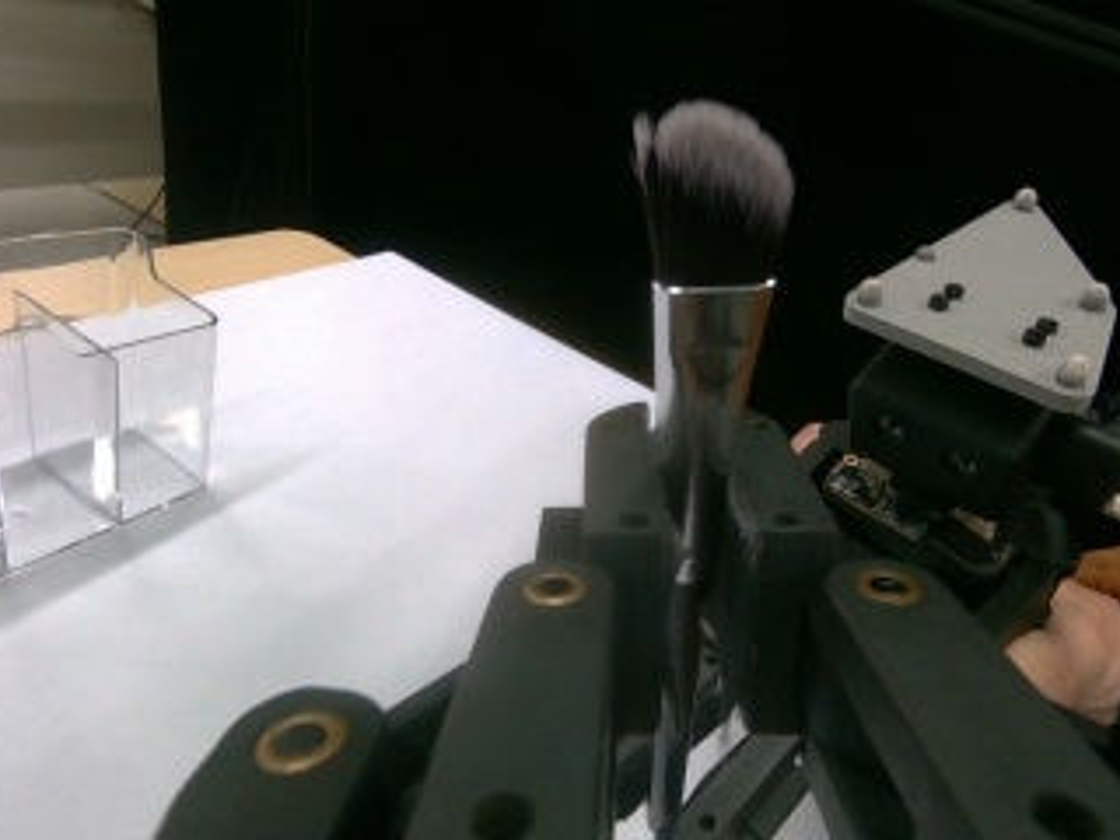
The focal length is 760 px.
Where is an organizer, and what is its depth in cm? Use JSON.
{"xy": [36, 344], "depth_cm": 23.9}
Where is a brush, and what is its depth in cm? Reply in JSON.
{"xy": [715, 183], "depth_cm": 7.3}
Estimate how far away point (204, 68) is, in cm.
121.8
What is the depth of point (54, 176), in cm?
146.8
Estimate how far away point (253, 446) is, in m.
0.373
